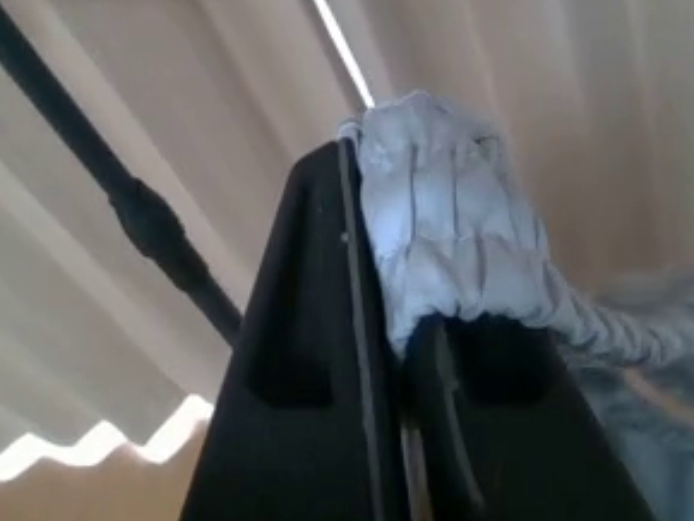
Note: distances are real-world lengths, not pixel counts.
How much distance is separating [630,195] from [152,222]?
65.7 centimetres

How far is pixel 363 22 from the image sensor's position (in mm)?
723

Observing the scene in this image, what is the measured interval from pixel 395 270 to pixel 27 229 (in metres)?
0.975

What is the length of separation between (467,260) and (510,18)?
0.712m

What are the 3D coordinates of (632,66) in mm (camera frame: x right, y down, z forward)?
(292, -201, 804)

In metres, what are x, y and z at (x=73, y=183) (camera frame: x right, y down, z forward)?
(-0.323, -0.091, 0.895)

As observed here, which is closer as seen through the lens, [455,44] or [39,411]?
[455,44]

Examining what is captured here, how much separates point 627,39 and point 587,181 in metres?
0.195

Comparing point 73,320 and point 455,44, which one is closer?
point 455,44

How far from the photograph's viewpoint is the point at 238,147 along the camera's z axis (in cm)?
86.6

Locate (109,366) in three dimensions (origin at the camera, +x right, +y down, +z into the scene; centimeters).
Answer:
(-38.7, 16.9, 125.8)

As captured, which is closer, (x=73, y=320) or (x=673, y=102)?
(x=673, y=102)

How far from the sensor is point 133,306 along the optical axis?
3.646ft

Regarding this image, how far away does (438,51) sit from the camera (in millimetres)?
777

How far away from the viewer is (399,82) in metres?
0.791

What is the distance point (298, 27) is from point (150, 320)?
1.876 feet

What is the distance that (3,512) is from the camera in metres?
1.515

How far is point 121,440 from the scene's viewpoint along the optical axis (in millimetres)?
1484

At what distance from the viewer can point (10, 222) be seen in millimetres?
962

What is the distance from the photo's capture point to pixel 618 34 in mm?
767

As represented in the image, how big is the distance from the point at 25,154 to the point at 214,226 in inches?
8.96
